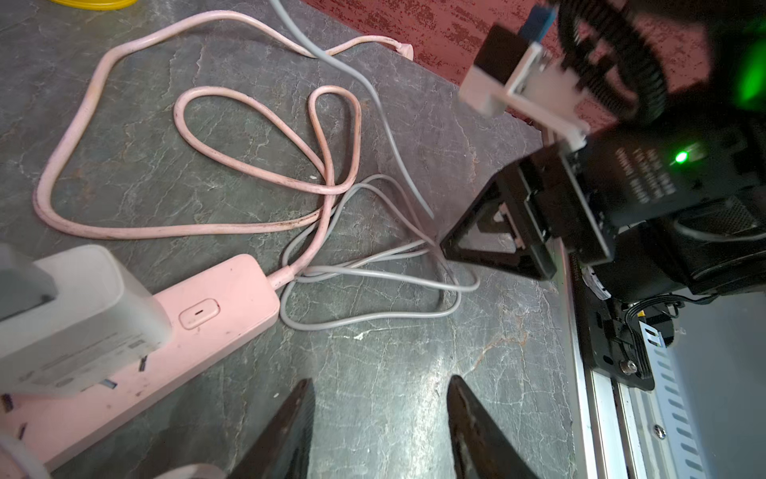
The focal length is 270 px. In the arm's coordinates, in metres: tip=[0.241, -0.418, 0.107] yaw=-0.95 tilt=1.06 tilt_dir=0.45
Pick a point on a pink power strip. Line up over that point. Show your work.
Pink power strip: pixel (222, 306)
Spot straight below the gripper: (336, 403)
Error right in the picture ≈ -0.075 m
Error up in the picture ≈ 0.043 m
Picture right, in the arm's axes = (cos(yaw), sin(yaw)) = (cos(-0.95), sin(-0.95)) = (0.582, -0.813)
Picture up, in the arm's axes = (-sin(yaw), cos(yaw)) = (0.813, 0.582)
Move = error right × picture right + error up × picture up = -0.075 × (0.582, -0.813) + 0.043 × (0.813, 0.582) = (-0.009, 0.086) m
Target = tip + move = (0.241, -0.418) + (-0.009, 0.086) = (0.232, -0.332) m
Length of the move = √((-0.009)² + 0.086²) = 0.086 m
Lined up before the move (within 0.02 m)? 0.086 ≥ 0.02, so no
